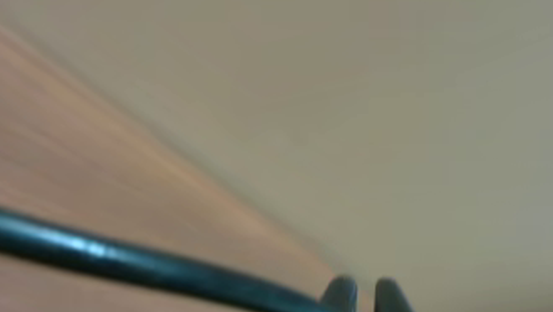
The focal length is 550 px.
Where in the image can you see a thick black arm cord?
[69, 245]

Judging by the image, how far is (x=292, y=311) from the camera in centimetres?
7.3

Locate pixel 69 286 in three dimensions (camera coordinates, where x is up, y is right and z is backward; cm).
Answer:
(-10.6, -16.7, -49.2)

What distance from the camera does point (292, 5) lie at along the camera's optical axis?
20.47 inches

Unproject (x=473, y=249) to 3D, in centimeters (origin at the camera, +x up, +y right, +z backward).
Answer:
(-14.5, 30.5, -81.9)

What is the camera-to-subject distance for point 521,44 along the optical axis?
0.546 metres

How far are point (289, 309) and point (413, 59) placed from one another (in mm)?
525

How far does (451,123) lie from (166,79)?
1.071ft

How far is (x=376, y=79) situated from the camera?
0.584 m

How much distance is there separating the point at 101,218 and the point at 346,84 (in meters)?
0.275

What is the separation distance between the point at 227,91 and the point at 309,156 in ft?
0.448

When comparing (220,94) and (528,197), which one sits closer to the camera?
(220,94)

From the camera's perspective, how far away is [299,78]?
0.583 meters

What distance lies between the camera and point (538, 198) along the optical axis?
0.735 meters

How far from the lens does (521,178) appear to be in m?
0.702

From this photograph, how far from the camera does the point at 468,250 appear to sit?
82.2 cm

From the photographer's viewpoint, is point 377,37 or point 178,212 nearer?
point 377,37

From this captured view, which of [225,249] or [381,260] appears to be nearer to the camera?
[225,249]
